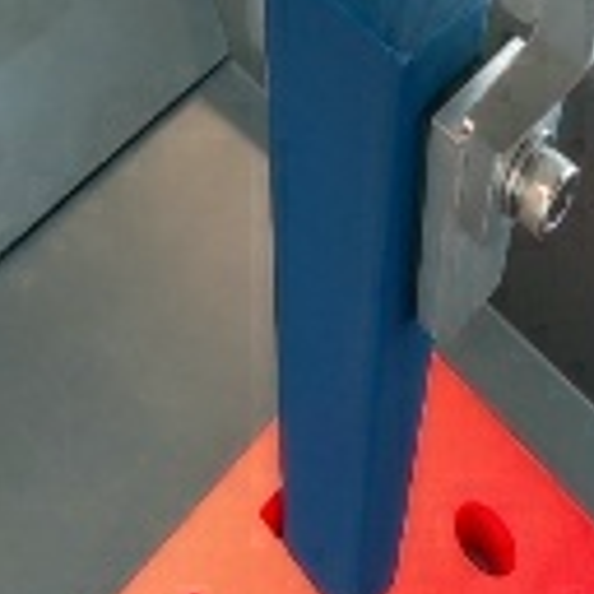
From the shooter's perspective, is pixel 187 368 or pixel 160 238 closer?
pixel 187 368

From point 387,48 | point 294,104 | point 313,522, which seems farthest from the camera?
point 313,522

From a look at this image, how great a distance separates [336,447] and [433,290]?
0.170ft

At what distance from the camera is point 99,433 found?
0.478m

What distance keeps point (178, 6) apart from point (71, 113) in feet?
0.358

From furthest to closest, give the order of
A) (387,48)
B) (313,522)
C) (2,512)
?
(2,512) > (313,522) > (387,48)

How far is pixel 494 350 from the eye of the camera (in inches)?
19.29

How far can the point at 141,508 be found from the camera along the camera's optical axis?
1.490 ft

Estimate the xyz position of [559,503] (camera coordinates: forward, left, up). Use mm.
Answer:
(390, -146, -86)

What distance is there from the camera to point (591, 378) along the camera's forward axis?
46.4 cm

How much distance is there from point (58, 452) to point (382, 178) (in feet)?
1.305

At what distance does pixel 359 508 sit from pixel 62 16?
469 millimetres

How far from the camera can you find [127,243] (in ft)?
1.783

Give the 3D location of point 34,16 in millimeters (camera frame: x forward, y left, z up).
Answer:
(552, 190, 153)

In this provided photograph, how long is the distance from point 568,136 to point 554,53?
13.32 inches

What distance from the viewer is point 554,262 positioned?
45.9cm

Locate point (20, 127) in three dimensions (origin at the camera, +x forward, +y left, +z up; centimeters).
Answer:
(54.6, 19.9, 9.1)

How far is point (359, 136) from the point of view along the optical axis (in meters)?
0.125

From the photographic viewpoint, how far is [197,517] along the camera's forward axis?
39.7 centimetres

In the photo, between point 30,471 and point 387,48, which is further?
point 30,471

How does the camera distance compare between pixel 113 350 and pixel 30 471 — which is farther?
pixel 113 350

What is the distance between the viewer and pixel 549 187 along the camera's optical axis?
10.8cm

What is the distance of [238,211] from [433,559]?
10.16 inches
